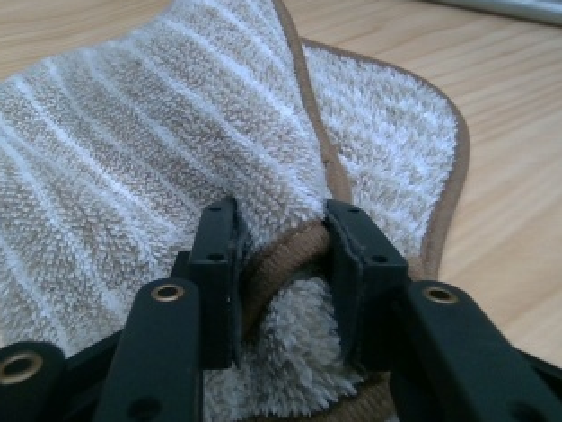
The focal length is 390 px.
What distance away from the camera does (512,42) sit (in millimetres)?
206

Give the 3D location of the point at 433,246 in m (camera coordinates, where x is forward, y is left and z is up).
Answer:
(0.111, -0.041, -0.010)

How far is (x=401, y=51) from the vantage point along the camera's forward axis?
0.637ft

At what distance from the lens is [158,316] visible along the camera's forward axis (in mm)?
62

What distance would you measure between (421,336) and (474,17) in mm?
212

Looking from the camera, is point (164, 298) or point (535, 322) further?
point (535, 322)

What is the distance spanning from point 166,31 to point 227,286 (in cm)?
10.8

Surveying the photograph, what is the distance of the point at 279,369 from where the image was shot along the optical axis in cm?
8.2

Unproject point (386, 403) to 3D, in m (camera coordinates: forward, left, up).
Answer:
(0.082, -0.021, -0.039)

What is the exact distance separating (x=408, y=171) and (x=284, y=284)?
0.222 feet

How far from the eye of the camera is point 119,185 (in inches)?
4.37

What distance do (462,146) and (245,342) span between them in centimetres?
11.2

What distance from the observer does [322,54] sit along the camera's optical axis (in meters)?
0.180

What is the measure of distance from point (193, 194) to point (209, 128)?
19mm

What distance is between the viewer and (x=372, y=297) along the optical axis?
0.076 meters

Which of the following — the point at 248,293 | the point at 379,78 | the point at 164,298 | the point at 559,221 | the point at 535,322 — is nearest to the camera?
the point at 164,298

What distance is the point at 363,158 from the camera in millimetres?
137

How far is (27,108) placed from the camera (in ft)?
0.432

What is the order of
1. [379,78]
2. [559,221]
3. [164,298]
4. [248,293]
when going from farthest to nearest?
[379,78]
[559,221]
[248,293]
[164,298]

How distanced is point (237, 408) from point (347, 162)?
0.277 ft

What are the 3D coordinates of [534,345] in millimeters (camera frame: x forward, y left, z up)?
(122, -74, -40)

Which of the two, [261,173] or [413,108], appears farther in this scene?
[413,108]

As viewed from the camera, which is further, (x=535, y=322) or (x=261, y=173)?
(x=535, y=322)
